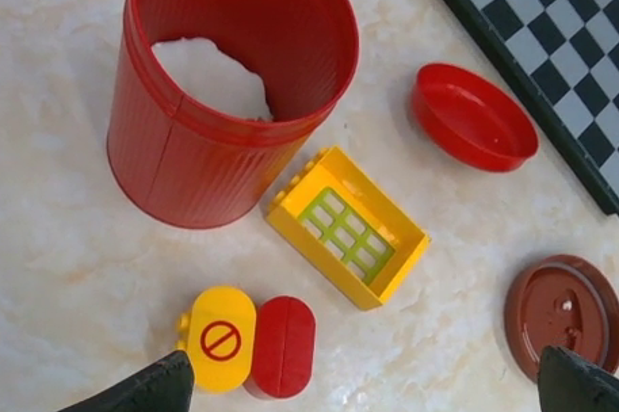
Q: In a left-right mirrored copy of this photo, which side shows the red bowl seen at [472, 117], right or left?
A: left
Q: If air were blown at the red bucket seen at [197, 157] from the photo's middle outward, which way would the red bucket seen at [197, 157] be pushed, right or left?
A: left
Q: If the red bowl seen at [472, 117] were slid straight up to the top edge of the photo, would it still be in the left half?
A: no
